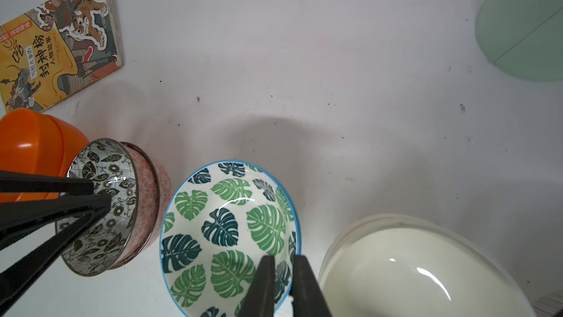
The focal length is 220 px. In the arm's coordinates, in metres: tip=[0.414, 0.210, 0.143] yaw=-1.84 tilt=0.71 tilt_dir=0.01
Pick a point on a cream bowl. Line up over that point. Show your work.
Cream bowl: at (421, 286)
Where the gripper would land: (302, 236)
Offset right in the picture ≈ 0.085 m
Offset up in the picture ≈ -0.034 m
Picture right, in the arm's axes = (cos(yaw), sin(yaw)) = (cos(-1.84), sin(-1.84)) = (-0.266, -0.964)
Picture up, in the arm's axes = (-sin(yaw), cos(yaw)) = (0.964, -0.266)
Move = offset right × picture right + offset up × picture up = 0.085 × (-0.266, -0.964) + (-0.034) × (0.964, -0.266) = (-0.055, -0.073) m
New position = tip + move = (0.414, 0.210) + (-0.055, -0.073) = (0.359, 0.137) m
Distance to move = √((-0.055)² + (-0.073)²) = 0.091 m
Already lined up (within 0.02 m)? 0.091 ≥ 0.02, so no
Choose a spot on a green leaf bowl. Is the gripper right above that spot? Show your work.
Green leaf bowl: at (229, 225)
Where the gripper would land: (302, 236)
Offset right in the picture ≈ -0.081 m
Offset up in the picture ≈ -0.001 m
Picture right, in the arm's axes = (cos(yaw), sin(yaw)) = (cos(-1.84), sin(-1.84)) = (-0.266, -0.964)
Picture up, in the arm's axes = (-sin(yaw), cos(yaw)) = (0.964, -0.266)
Move = offset right × picture right + offset up × picture up = -0.081 × (-0.266, -0.964) + (-0.001) × (0.964, -0.266) = (0.021, 0.078) m
New position = tip + move = (0.414, 0.210) + (0.021, 0.078) = (0.435, 0.288) m
Distance to move = √(0.021² + 0.078²) = 0.081 m
Lined up (within 0.02 m)? 0.081 ≥ 0.02, so no
